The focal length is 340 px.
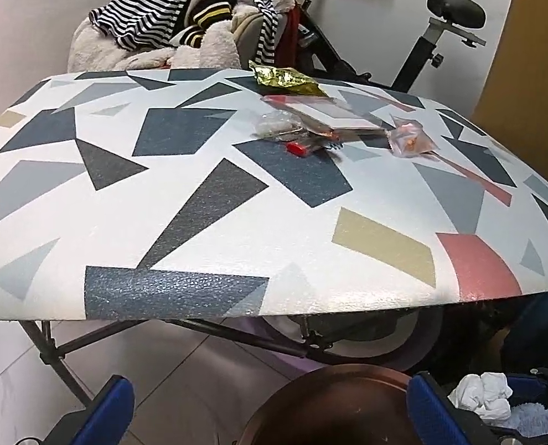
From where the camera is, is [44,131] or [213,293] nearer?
[213,293]

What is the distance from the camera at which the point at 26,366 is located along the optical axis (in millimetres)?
567

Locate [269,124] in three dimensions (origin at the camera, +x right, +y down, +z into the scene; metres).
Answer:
(-0.004, -0.110, 0.370)

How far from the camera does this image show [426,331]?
22.80 inches

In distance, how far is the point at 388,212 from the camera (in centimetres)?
29.6

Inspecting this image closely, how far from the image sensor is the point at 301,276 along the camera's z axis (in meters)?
0.22

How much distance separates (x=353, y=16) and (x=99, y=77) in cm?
119.4

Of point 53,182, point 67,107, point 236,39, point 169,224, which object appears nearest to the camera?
point 169,224

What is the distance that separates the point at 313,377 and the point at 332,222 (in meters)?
0.17

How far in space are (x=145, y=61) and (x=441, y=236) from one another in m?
0.86

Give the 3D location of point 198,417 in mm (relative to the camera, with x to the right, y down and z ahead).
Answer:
(-147, 373, 571)

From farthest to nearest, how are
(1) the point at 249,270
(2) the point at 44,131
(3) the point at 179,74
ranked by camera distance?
1. (3) the point at 179,74
2. (2) the point at 44,131
3. (1) the point at 249,270

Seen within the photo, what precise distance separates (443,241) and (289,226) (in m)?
0.14

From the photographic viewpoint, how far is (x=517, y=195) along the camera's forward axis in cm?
40.0

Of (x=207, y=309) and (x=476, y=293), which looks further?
(x=476, y=293)

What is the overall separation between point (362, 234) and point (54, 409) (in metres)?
0.68

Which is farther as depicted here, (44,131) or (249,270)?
(44,131)

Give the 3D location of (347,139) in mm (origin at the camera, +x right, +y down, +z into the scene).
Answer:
(91, -106, 414)

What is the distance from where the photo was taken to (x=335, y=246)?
247mm

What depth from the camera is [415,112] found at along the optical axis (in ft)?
2.00

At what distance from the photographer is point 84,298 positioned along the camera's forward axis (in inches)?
7.30

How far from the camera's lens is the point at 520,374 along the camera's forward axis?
0.20 meters

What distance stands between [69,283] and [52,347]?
0.906ft
